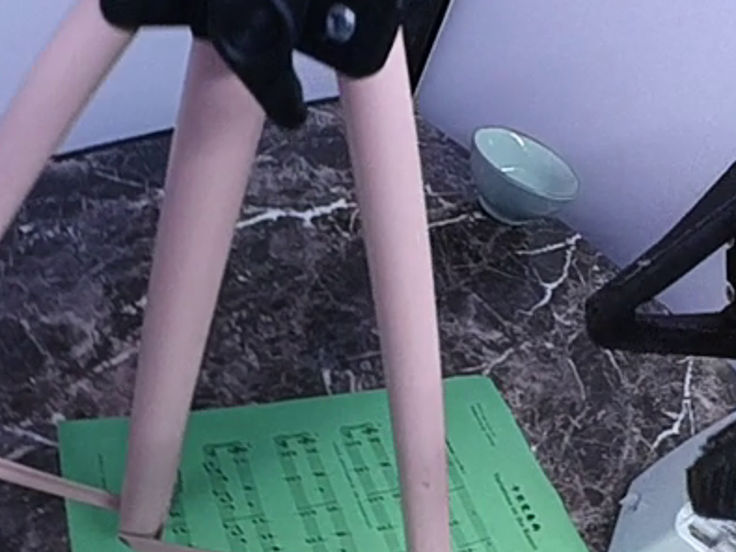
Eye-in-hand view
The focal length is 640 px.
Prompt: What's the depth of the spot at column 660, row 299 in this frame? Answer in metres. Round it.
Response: 0.69 m.

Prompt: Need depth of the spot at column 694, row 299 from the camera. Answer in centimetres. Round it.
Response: The camera is 66 cm from the spot at column 694, row 299.

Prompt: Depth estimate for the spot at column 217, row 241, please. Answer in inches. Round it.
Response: Looks like 6 in.

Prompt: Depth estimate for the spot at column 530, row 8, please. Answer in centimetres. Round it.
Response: I'd estimate 70 cm.

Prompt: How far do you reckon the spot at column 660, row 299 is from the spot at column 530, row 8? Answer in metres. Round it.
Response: Roughly 0.37 m in a straight line.

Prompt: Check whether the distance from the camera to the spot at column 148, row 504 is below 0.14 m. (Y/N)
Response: N

